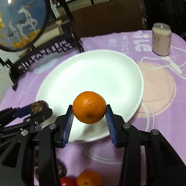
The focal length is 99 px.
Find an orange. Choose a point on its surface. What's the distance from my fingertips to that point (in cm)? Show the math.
Where the fingertips would meet: pixel (91, 109), depth ≈ 12.9 cm
Orange: pixel (89, 107), depth ≈ 10.8 cm
Ahead = object depth - fingertip depth = 10.8 - 12.9 = -2.1 cm
Right of the fingertips ≈ -0.2 cm
Down from the fingertips ≈ -0.9 cm
Distance = √(ahead² + right² + down²) = √((-2.1)² + (-0.2)² + (-0.9)²) = 2.3 cm
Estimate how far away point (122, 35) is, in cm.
37.6
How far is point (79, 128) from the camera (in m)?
0.173
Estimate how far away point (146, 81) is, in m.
0.199
